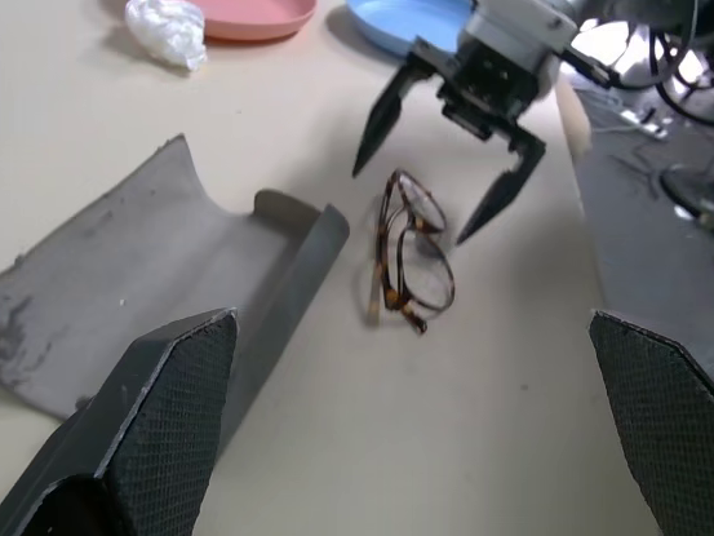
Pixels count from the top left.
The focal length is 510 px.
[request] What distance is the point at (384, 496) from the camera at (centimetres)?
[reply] 20.1 centimetres
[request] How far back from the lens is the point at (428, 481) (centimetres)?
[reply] 20.9 centimetres
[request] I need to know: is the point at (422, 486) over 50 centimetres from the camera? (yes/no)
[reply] no
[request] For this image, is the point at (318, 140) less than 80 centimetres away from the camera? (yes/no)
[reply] yes
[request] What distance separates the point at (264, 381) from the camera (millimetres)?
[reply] 223 millimetres
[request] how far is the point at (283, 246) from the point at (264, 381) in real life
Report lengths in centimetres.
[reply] 8.7 centimetres
